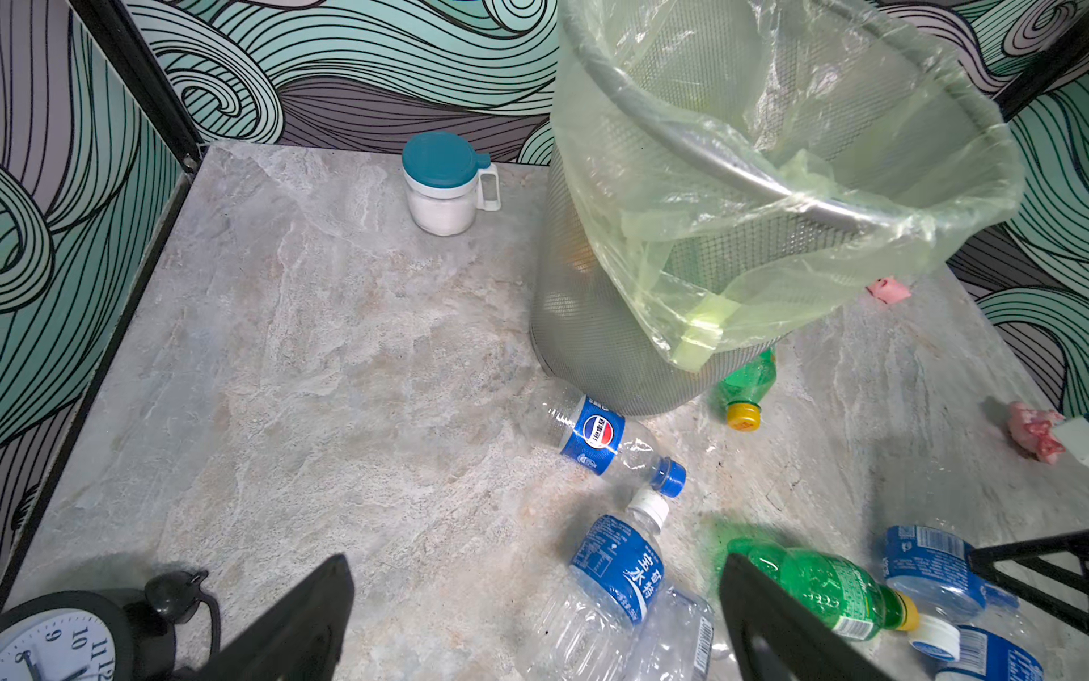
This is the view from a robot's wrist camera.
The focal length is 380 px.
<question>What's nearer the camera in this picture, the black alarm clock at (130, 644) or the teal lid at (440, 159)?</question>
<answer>the black alarm clock</answer>
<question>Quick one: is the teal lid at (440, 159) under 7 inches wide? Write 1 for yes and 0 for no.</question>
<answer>1</answer>
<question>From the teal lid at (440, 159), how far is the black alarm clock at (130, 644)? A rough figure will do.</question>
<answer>44 centimeters</answer>
